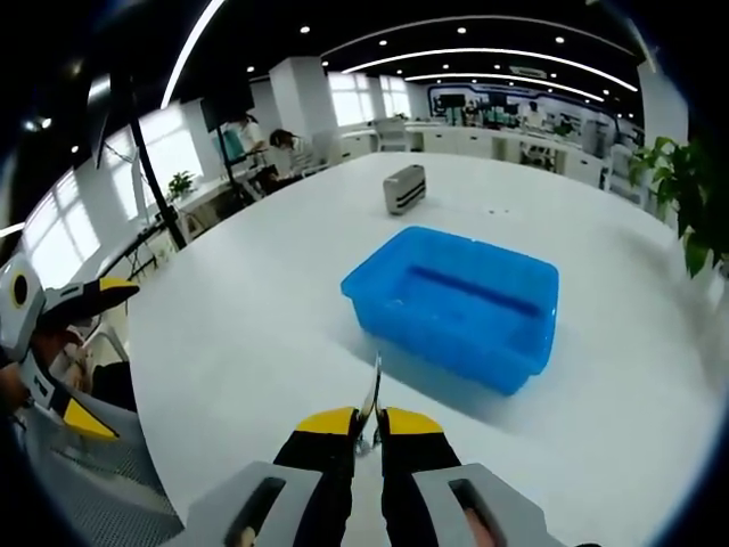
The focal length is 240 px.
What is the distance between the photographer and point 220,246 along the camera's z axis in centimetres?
46.1

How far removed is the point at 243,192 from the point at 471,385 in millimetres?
2363

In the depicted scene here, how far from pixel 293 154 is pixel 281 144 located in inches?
7.05

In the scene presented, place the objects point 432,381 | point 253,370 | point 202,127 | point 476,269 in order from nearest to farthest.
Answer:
point 432,381 → point 253,370 → point 476,269 → point 202,127

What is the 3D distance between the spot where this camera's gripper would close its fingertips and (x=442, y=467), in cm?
7.4

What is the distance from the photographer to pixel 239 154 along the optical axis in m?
1.32

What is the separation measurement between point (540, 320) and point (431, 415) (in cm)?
13.8

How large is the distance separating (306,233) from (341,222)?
6.4 centimetres

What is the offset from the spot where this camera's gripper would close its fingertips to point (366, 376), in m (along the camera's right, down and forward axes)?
(-0.005, 0.007, 0.063)

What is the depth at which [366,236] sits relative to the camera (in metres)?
0.37

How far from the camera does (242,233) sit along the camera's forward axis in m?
0.49

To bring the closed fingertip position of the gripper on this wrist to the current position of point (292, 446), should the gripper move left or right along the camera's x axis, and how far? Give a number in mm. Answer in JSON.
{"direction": "left", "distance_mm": 29}

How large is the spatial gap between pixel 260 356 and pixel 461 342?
0.19 metres

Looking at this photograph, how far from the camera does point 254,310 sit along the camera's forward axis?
27.4 centimetres

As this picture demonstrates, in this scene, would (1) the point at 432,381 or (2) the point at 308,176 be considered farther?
(2) the point at 308,176

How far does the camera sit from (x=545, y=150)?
8.767 feet

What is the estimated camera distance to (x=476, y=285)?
23.7 centimetres

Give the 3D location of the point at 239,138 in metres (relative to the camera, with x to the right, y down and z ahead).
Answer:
(-0.884, -1.067, 1.253)

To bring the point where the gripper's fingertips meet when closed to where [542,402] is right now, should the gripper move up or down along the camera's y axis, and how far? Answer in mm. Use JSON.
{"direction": "down", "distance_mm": 24}

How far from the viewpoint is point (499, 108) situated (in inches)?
127.60

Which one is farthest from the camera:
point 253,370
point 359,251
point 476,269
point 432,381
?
point 359,251

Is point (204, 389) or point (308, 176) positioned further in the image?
point (308, 176)

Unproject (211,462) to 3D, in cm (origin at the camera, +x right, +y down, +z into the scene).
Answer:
(-13.2, 14.4, 13.4)

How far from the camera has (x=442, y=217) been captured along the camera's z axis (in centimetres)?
38.3

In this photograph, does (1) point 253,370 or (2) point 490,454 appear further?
(1) point 253,370

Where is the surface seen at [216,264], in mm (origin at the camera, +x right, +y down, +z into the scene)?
(-285, -52, 394)

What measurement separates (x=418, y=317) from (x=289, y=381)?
12.4 centimetres
